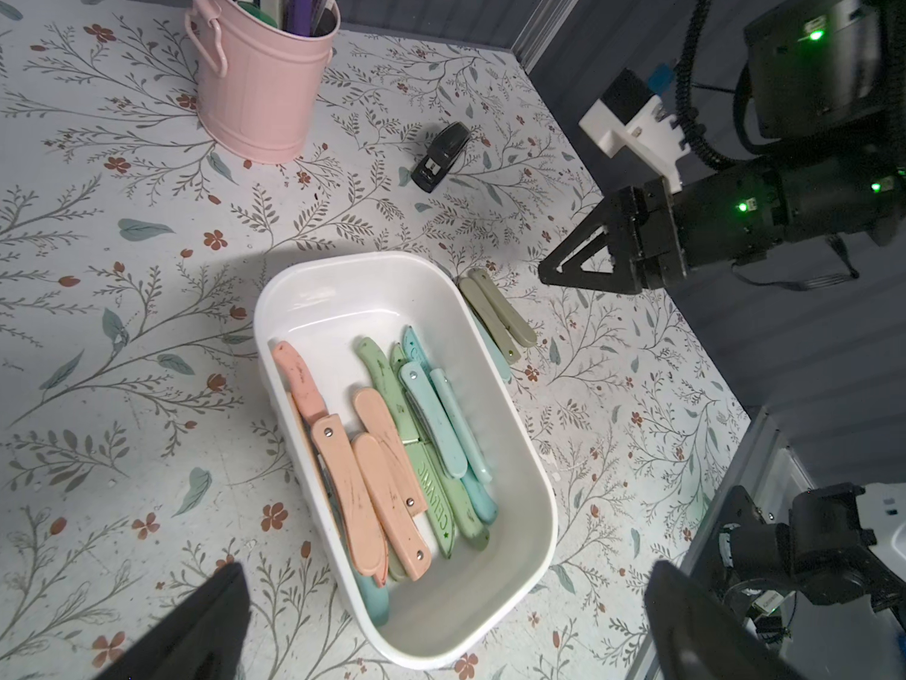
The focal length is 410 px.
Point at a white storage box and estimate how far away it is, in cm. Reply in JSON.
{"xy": [331, 302], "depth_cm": 32.1}
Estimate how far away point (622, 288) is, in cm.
29.5
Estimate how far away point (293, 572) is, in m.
0.259
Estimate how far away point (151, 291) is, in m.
0.279
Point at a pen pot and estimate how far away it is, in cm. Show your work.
Position in the image: (259, 78)
Opposite edges: (247, 158), (262, 22)
Apparent size = √((262 - 247)² + (158 - 22)²) = 137 px
True size ≈ 10.7 cm
Depth = focal length × true size / apparent size = 410 × 10.7 / 137 = 32.0 cm
